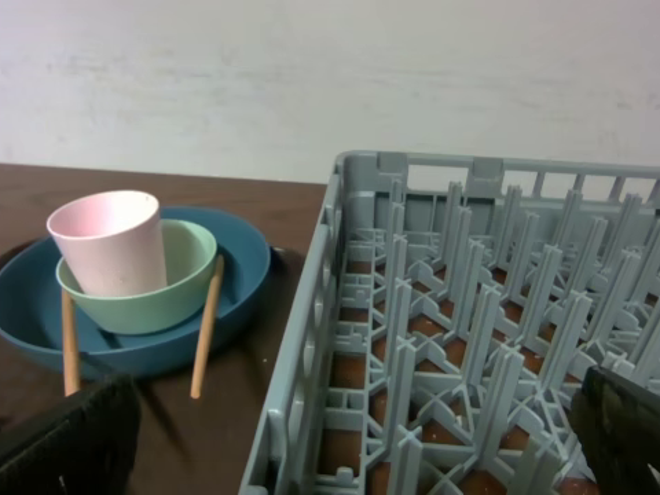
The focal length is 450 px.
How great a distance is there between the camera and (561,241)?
1.457ft

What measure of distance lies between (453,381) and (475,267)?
0.08m

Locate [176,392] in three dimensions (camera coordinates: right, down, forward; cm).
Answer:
(-10.4, 9.9, 30.8)

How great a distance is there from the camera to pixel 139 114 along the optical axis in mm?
605

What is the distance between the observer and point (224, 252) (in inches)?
15.88

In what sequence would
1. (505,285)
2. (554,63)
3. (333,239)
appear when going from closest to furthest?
(333,239)
(505,285)
(554,63)

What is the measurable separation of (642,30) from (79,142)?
73.5 centimetres

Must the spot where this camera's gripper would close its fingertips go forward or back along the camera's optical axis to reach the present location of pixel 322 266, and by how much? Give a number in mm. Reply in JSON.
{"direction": "forward", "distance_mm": 185}

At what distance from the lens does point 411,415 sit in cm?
28.3

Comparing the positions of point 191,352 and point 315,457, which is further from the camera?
point 191,352

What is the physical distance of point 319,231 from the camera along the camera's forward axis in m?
0.30

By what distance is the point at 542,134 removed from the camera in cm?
56.5

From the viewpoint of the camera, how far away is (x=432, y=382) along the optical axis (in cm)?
29.6

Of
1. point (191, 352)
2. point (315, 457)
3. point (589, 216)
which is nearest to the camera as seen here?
point (315, 457)

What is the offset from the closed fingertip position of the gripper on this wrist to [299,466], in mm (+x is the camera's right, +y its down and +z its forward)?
(-18, 67, 111)

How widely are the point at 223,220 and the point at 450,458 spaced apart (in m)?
0.28

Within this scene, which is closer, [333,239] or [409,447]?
[409,447]

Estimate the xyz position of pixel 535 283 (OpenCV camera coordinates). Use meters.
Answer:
(0.152, 0.027, 0.322)

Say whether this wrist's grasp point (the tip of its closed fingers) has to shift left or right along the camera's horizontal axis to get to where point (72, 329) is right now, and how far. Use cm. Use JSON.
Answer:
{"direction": "left", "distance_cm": 16.8}

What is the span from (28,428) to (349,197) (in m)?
0.40

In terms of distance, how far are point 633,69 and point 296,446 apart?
58.3cm

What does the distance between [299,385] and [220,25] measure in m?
0.48

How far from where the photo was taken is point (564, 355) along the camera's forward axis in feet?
0.90

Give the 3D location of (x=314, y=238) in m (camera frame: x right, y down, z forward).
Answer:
(-0.010, -0.006, 0.293)

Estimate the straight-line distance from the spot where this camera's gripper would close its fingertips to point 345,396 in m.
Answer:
0.20

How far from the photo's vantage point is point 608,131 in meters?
0.56

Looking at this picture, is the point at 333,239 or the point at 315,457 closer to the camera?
the point at 315,457
